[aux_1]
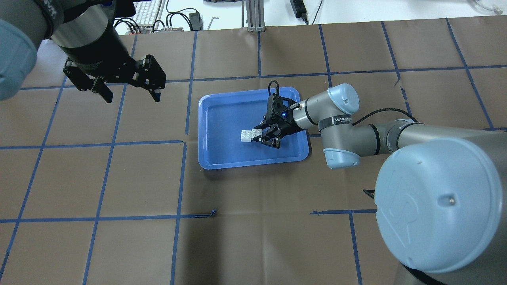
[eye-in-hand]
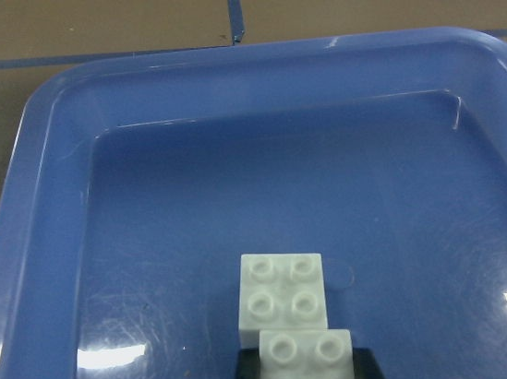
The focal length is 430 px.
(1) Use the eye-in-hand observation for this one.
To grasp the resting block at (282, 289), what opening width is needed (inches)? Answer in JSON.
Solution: {"estimate_in": 1.3}
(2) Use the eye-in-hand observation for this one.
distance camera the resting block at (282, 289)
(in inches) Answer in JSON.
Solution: {"estimate_in": 6.4}
